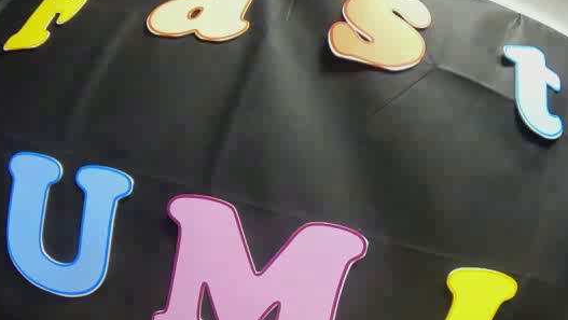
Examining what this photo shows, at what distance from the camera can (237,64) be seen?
2.033ft

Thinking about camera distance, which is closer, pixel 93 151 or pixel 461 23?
pixel 93 151

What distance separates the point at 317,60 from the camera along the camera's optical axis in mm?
625

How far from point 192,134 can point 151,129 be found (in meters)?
0.080

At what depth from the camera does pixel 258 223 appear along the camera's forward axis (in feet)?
1.844

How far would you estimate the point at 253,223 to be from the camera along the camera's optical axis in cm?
56.2

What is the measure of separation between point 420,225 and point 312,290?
223mm

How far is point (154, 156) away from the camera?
590 mm

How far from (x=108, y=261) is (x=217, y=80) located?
1.365 feet

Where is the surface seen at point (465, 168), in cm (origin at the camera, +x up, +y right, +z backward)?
(-0.7, 32.1, -57.0)

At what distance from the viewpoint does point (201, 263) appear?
1.812 ft

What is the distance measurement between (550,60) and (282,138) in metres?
0.694

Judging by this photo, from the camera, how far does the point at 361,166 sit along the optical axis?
0.579 metres

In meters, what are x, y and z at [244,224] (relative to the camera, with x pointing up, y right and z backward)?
(-0.117, -0.066, -0.562)

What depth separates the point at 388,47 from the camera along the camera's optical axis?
625 millimetres

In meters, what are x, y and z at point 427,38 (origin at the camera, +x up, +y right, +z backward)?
(0.297, 0.277, -0.640)

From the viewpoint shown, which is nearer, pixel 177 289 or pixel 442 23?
pixel 177 289

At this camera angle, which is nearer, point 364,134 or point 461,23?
point 364,134

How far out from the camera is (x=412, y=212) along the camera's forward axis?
557 mm

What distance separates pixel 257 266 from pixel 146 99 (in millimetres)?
395

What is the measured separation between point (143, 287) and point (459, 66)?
2.510 feet
